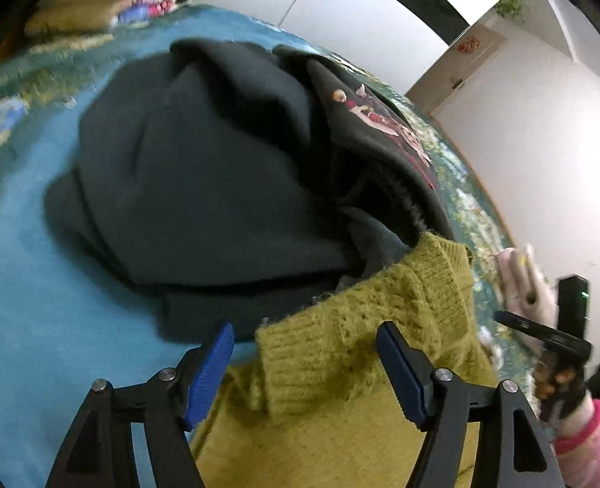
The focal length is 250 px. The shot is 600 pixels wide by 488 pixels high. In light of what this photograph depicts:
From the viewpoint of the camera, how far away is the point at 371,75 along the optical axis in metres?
1.065

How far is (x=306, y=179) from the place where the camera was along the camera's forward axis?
0.165 meters

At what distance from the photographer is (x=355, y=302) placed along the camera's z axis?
0.127 m

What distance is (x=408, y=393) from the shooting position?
0.068m

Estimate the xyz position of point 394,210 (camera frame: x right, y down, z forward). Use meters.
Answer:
(0.061, -0.022, 0.153)

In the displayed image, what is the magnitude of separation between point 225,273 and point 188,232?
0.030m

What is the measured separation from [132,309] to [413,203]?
19.2cm

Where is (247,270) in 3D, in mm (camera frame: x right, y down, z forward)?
(-29, 15, 137)

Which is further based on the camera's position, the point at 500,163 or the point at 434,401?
the point at 500,163

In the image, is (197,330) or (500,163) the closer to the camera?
(197,330)

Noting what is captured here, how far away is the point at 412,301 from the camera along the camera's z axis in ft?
0.404

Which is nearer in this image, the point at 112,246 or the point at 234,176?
the point at 112,246

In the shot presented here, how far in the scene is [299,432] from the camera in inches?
5.03

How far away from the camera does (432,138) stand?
33.66 inches

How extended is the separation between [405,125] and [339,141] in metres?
0.088

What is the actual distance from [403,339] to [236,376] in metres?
0.091

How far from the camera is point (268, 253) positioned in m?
0.145

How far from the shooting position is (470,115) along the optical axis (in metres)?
2.020

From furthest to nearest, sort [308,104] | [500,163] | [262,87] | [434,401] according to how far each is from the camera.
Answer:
[500,163] → [308,104] → [262,87] → [434,401]

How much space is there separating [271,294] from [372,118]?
0.139 m

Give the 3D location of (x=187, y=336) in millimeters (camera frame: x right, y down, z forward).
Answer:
(-71, 57, 138)

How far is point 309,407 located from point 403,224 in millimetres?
124

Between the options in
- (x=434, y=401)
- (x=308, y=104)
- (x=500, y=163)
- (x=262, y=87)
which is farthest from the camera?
(x=500, y=163)
